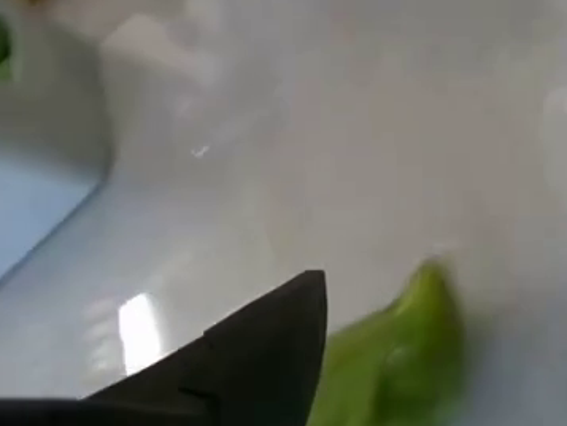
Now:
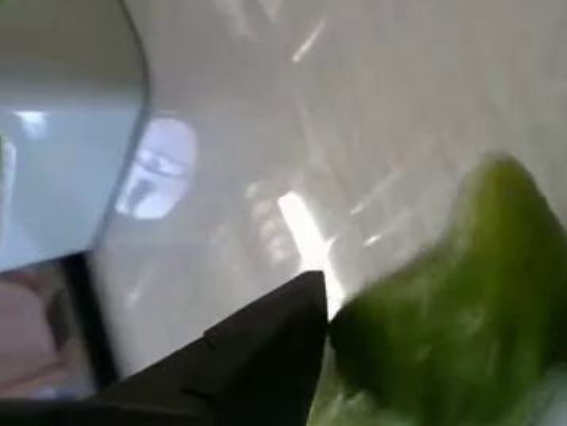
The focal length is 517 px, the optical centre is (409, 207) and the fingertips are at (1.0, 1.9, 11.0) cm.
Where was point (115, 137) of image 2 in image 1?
[59, 208]
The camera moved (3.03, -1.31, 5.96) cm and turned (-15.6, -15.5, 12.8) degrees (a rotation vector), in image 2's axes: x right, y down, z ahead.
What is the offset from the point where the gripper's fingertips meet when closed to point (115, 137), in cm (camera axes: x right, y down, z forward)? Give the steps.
Same point in image 1: (59, 208)
Lens distortion: small
With the camera's turn undone = (59, 208) rotated by (15.6, 15.5, -12.8) degrees = (224, 129)
Shift in x = 224 - 115 = 109 px
Pixels from centre = 224 - 409 = -185 px
Depth = (focal length × move right - pixels from centre × move ahead) / shift = (517 × 3.03 - (-185) × 5.96) / 109 = (1566.51 - (-1102.6)) / 109 = 2669.11 / 109 = 24.5 cm
Right of the camera ≈ -14.1 cm
Down from the camera ≈ -3.4 cm
From the fingertips = (right, down, depth) - fingertips = (-14.1, -3.4, 24.5) - (1.0, 1.9, 11.0) = (-15.1, -5.3, 13.5) cm
Between the fingers? no
